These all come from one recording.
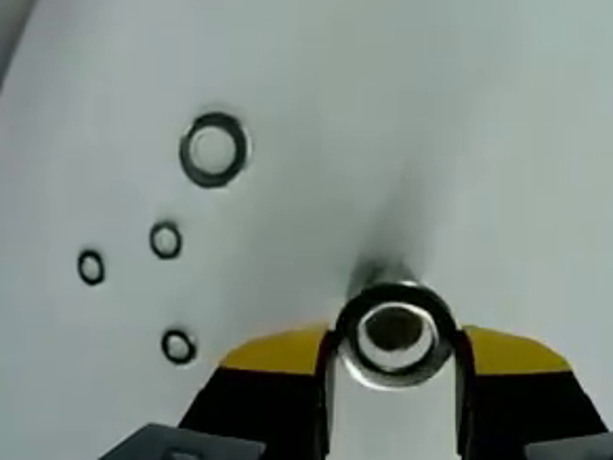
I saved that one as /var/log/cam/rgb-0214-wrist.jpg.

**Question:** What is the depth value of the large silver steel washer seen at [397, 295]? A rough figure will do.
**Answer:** I'd say 0.13 m.

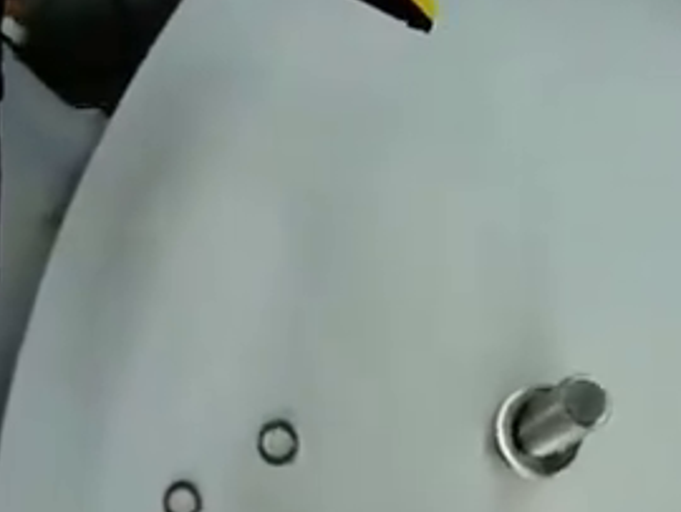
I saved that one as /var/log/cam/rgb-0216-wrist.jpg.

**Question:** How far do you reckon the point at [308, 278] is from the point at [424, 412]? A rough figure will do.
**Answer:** About 0.08 m apart.

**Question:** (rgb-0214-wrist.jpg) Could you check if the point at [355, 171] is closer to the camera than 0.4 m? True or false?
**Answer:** True.

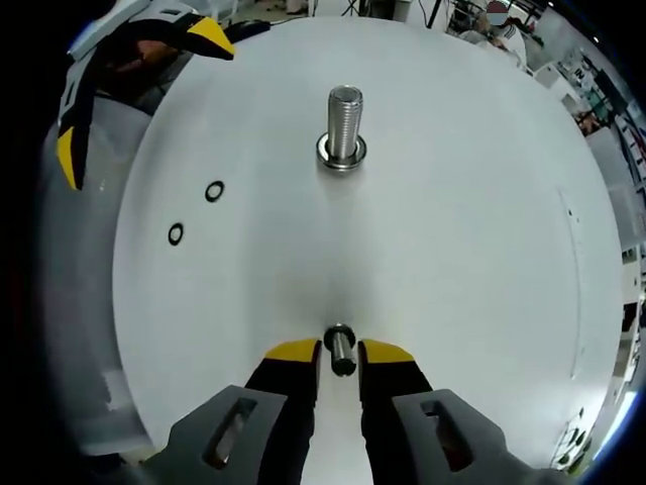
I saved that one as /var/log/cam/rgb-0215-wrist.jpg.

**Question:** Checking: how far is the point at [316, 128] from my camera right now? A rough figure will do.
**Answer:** Close to 0.16 m.

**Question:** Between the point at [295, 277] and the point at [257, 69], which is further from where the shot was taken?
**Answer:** The point at [257, 69] is the more distant one.

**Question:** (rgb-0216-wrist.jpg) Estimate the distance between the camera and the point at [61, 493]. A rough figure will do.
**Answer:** Roughly 0.20 m from the viewpoint.

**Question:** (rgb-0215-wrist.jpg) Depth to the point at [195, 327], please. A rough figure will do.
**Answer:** Close to 0.13 m.

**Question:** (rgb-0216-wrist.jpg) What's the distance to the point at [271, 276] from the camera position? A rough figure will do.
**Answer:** Around 0.25 m.

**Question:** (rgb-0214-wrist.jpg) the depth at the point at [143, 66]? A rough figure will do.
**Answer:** Roughly 0.21 m from the viewpoint.

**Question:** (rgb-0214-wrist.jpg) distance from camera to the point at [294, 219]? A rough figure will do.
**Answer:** It's about 0.20 m away.

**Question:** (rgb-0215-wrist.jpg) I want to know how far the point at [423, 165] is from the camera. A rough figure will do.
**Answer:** Somewhere near 0.16 m.

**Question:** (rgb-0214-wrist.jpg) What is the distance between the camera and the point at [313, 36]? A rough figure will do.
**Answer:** About 0.20 m.

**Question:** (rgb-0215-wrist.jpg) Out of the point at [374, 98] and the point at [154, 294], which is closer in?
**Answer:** the point at [154, 294]

